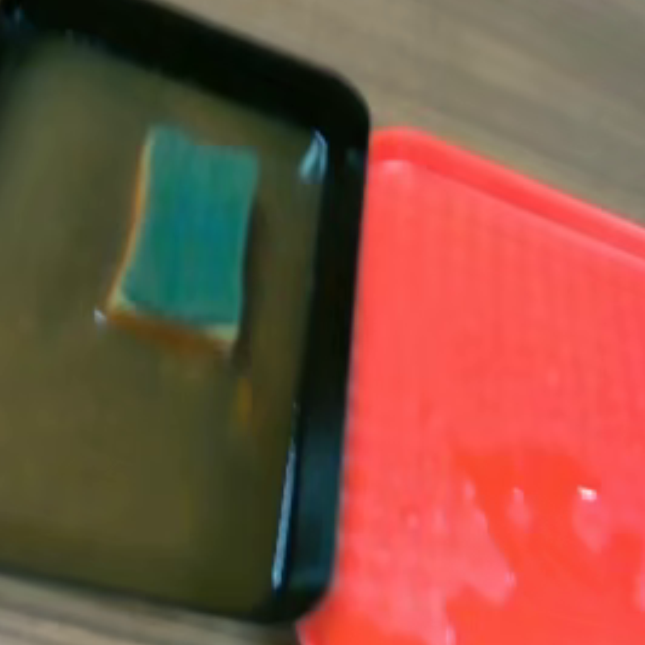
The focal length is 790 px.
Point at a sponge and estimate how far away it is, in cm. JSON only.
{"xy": [175, 297], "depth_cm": 32.5}
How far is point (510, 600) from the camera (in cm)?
35.2
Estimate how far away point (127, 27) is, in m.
0.391
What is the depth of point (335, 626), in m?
0.315
